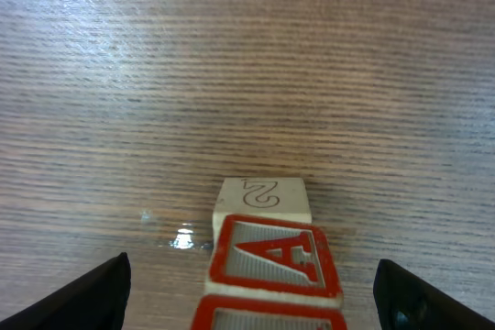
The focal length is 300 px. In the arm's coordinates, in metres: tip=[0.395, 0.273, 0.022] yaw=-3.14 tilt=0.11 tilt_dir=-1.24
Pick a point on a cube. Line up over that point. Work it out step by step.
Cube: pixel (269, 197)
Spot straight below the gripper: (255, 223)
Error right in the image ≈ 0.005 m
Error up in the image ≈ 0.021 m
Image right, in the arm's axes = (cos(yaw), sin(yaw)) = (cos(-3.14), sin(-3.14)) = (-1.000, -0.002)
Image up, in the arm's axes = (-sin(yaw), cos(yaw)) = (0.002, -1.000)
Move = error right * image right + error up * image up = 0.005 * (-1.000, -0.002) + 0.021 * (0.002, -1.000) = (-0.005, -0.021) m
Target = tip + move = (0.395, 0.273) + (-0.005, -0.021) = (0.390, 0.252) m
Distance to move = sqrt((-0.005)^2 + (-0.021)^2) = 0.022 m
Already lined up (within 0.02 m)? 0.022 >= 0.02, so no
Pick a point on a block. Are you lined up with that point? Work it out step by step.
Block: pixel (272, 266)
Spot straight below the gripper: (255, 223)
Error right in the image ≈ 0.006 m
Error up in the image ≈ 0.019 m (measured in the arm's xy plane; from this camera angle, the point appears below the landing spot)
Image right, in the arm's axes = (cos(yaw), sin(yaw)) = (cos(-3.14), sin(-3.14)) = (-1.000, -0.002)
Image up, in the arm's axes = (-sin(yaw), cos(yaw)) = (0.002, -1.000)
Move = error right * image right + error up * image up = 0.006 * (-1.000, -0.002) + 0.019 * (0.002, -1.000) = (-0.006, -0.019) m
Target = tip + move = (0.395, 0.273) + (-0.006, -0.019) = (0.389, 0.254) m
Distance to move = sqrt((-0.006)^2 + (-0.019)^2) = 0.01992 m
Lined up (within 0.02 m)? 0.01992 < 0.02, so yes
